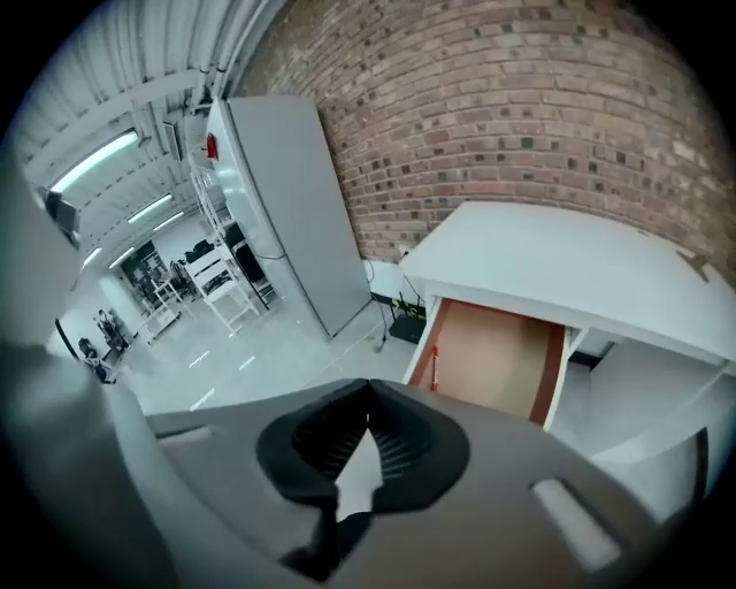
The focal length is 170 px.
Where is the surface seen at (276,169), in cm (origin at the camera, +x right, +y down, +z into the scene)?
(-44.9, -61.3, 68.3)

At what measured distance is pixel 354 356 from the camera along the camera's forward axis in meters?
1.087

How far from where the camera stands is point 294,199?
2.635 ft

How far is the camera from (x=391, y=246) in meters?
1.113

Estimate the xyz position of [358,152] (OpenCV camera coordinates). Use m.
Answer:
(-0.059, -0.818, 0.832)

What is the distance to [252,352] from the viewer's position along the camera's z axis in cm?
132.8

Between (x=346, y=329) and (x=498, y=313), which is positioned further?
(x=346, y=329)

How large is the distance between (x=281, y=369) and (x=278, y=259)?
79.9cm

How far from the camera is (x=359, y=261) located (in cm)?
128.9

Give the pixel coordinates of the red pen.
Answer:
(435, 366)

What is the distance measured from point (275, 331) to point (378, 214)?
1339mm

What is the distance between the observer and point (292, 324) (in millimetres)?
1501

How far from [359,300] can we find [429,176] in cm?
98.4

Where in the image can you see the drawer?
[493,361]

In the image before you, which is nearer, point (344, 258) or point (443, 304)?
point (443, 304)

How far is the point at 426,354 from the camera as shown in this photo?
1.207ft

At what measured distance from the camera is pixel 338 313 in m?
1.238

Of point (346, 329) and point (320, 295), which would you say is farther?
point (346, 329)

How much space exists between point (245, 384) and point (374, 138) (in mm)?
1809
